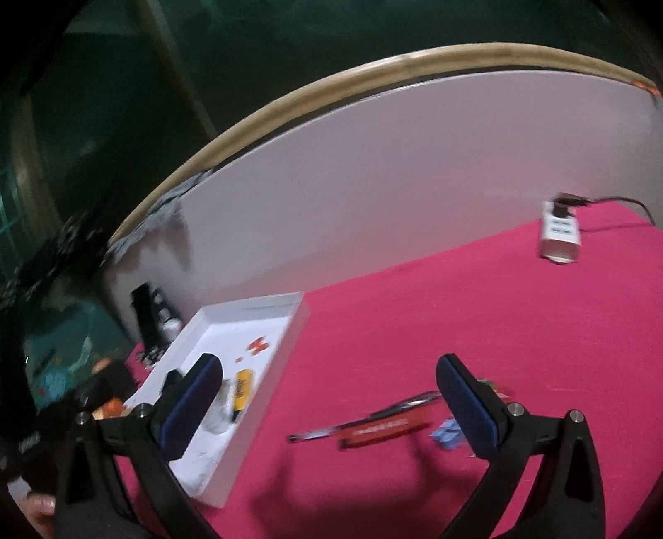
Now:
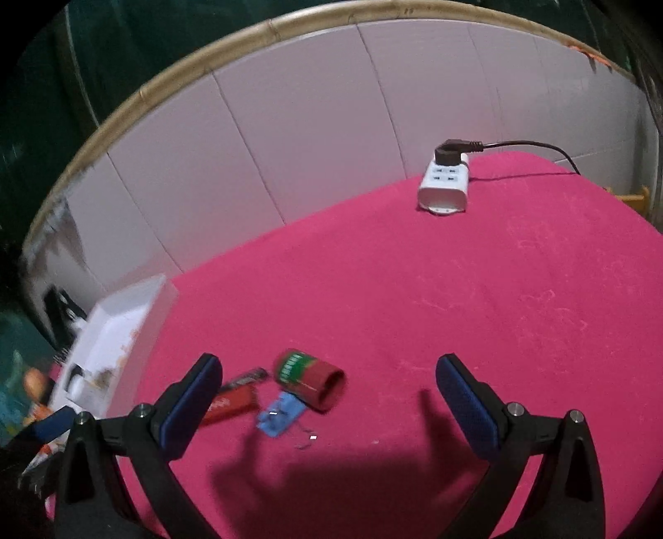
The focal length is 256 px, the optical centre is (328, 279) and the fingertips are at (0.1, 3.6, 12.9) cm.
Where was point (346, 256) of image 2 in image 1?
[487, 295]
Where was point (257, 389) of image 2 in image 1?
[432, 409]
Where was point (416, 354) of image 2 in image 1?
[555, 380]
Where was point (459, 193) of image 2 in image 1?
[575, 246]
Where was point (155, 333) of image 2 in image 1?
[289, 349]
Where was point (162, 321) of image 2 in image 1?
[297, 338]
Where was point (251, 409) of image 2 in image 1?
[426, 427]
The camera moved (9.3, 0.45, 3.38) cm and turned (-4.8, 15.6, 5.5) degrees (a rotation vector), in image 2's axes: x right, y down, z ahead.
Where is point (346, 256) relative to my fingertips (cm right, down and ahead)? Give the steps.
Match in image 1: (487, 295)
Lens distortion: too large to triangulate
Depth by eye ≈ 25.3 cm
Right of the camera = (x - centre x) · depth / focal length = (346 - 328) · 25.3 / 256 = 1.8 cm
Down from the camera = (y - centre y) · depth / focal length = (256 - 279) · 25.3 / 256 = -2.3 cm
Offset = (right, down, depth) - fingertips = (1.8, -2.3, 25.3) - (0.1, 3.6, 12.9) = (1.7, -5.9, 12.4) cm
Between the fingers? no
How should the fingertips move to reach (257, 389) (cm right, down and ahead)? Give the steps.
Match in image 1: (432, 409)
Lens distortion: too large to triangulate
Depth by eye ≈ 17.4 cm
Right of the camera ≈ -5.3 cm
Down from the camera ≈ 8.3 cm
Offset = (right, down, depth) - fingertips = (-5.3, 8.3, 17.4) - (0.1, 3.6, 12.9) = (-5.4, 4.7, 4.5) cm
Between the fingers? no
